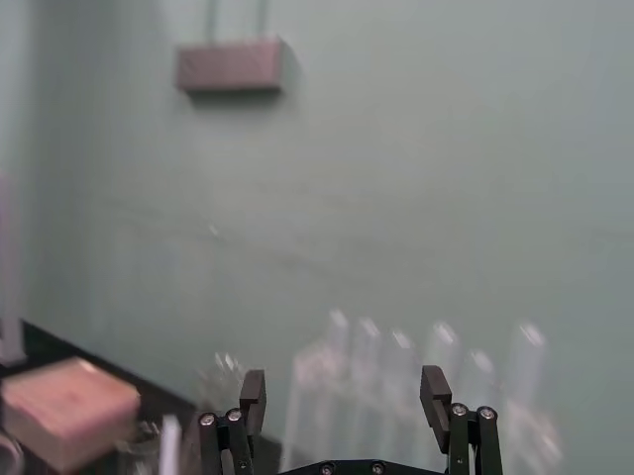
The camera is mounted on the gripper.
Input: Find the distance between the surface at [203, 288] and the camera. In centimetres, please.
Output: 87.0 centimetres, roughly.
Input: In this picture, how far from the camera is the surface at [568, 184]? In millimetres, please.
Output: The surface at [568, 184] sits about 540 millimetres away.
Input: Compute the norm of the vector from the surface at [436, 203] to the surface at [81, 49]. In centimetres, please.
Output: Around 104.2 centimetres.
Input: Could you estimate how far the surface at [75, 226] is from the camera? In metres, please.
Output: Estimated at 1.092 metres.
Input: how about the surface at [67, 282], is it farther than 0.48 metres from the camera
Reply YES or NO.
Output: YES.
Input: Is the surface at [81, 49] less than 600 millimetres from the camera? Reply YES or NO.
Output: NO.
